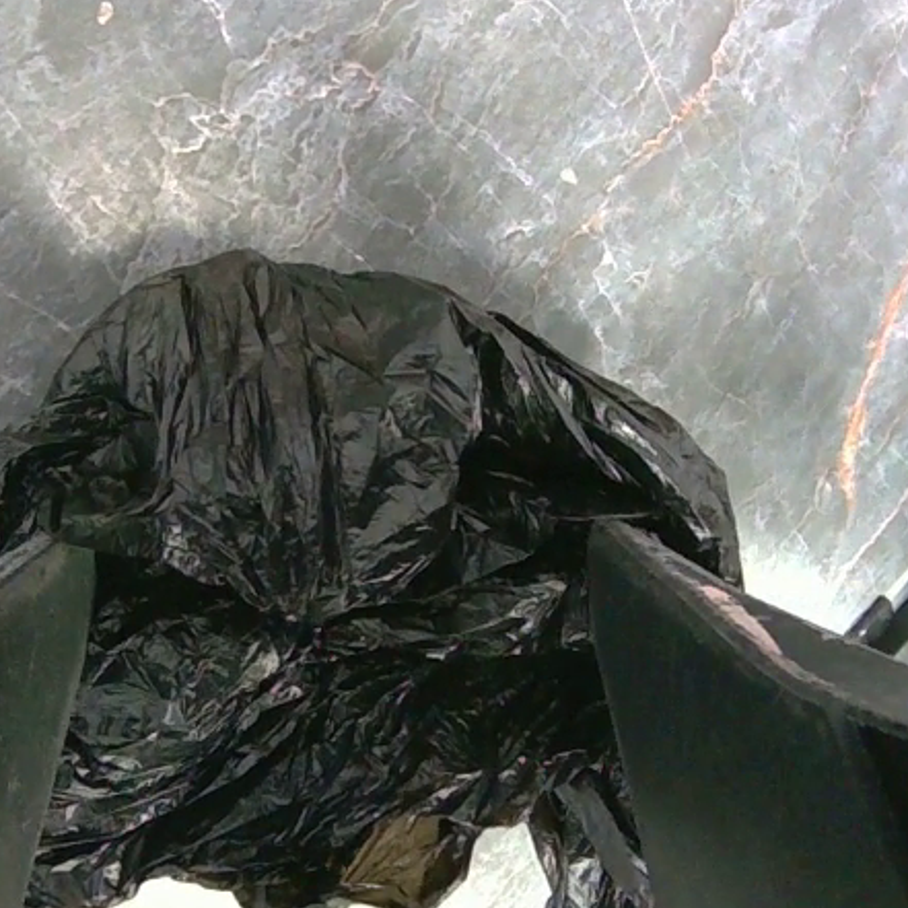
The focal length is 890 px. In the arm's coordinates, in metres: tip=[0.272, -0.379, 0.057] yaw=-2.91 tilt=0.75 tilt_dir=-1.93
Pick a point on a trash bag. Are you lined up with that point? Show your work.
Trash bag: at (330, 464)
Spot straight below the gripper: (336, 542)
Error right in the picture ≈ -0.004 m
Error up in the picture ≈ 0.016 m
Picture right, in the arm's axes = (cos(yaw), sin(yaw)) = (cos(-2.91), sin(-2.91)) = (-0.973, -0.230)
Picture up, in the arm's axes = (-sin(yaw), cos(yaw)) = (0.230, -0.973)
Move = error right × picture right + error up × picture up = -0.004 × (-0.973, -0.230) + 0.016 × (0.230, -0.973) = (0.008, -0.015) m
New position = tip + move = (0.272, -0.379) + (0.008, -0.015) = (0.280, -0.394) m
Distance to move = √(0.008² + (-0.015)²) = 0.017 m
Lined up (within 0.02 m)? 0.017 < 0.02, so yes
